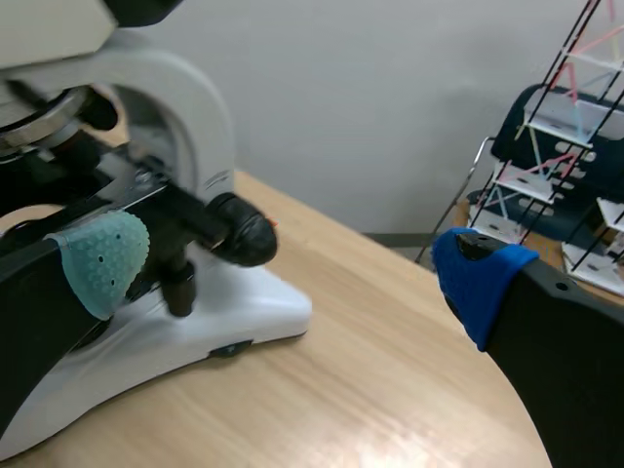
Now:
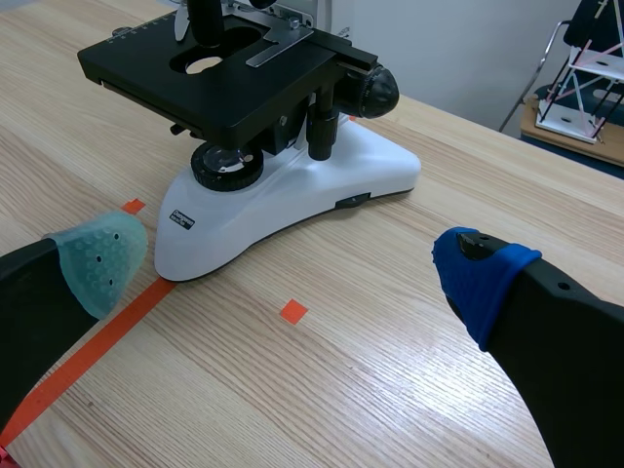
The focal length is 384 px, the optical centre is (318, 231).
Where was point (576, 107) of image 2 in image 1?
[502, 217]
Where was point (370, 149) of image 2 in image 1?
[255, 290]
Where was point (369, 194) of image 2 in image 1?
[250, 341]
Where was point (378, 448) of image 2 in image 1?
out of view
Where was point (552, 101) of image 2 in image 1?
[481, 208]
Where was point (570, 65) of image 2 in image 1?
[494, 180]
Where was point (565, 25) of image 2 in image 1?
[491, 141]
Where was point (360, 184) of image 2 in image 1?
[238, 333]
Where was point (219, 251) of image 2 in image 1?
[33, 428]
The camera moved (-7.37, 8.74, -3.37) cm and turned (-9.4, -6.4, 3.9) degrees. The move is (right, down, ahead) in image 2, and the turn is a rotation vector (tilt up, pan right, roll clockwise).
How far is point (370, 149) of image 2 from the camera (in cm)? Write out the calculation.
In image 1: (255, 290)
Lens distortion: small
Without the rotation = (255, 290) rotated by (9.4, 6.4, -3.9) degrees = (301, 229)
Parallax in y = 229 - 149 = 80 px
Pixels from centre = 229 - 231 = -2 px
Depth = (focal length * move down - pixels from centre * move ahead) / parallax = (384 * 8.74 - (-2) * (-3.37)) / 80 = (3356.16 - 6.74) / 80 = 3349.42 / 80 = 41.9 cm
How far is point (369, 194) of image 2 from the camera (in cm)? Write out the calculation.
In image 1: (250, 341)
Lens distortion: small
Without the rotation = (250, 341) rotated by (9.4, 6.4, -3.9) degrees = (300, 277)
Parallax in y = 277 - 194 = 83 px
Pixels from centre = 277 - 231 = 46 px
Depth = (focal length * move down - pixels from centre * move ahead) / parallax = (384 * 8.74 - 46 * (-3.37)) / 83 = (3356.16 - (-155.02)) / 83 = 3511.18 / 83 = 42.3 cm
